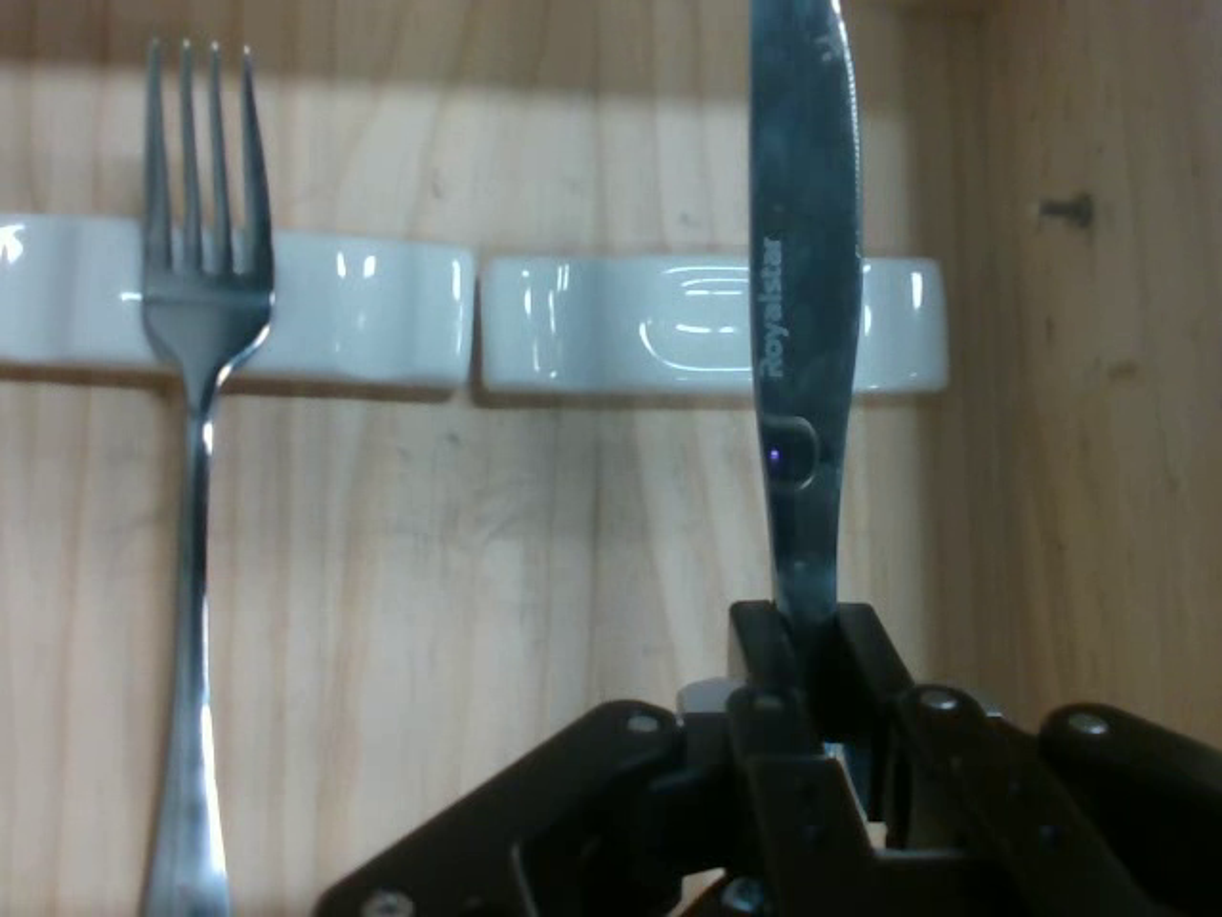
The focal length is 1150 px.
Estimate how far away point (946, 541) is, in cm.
29.0
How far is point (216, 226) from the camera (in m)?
0.260
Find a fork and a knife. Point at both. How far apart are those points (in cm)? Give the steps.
Fork: pixel (191, 438), depth ~ 25.8 cm
Knife: pixel (802, 287), depth ~ 16.6 cm
Gap across the image ~ 12.2 cm
Depth gap = 25.8 - 16.6 = 9.2 cm
Distance = sqrt(gap across the image**2 + depth gap**2) = sqrt(12.2**2 + 9.2**2) = 15.3 cm
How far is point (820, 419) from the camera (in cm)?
17.0
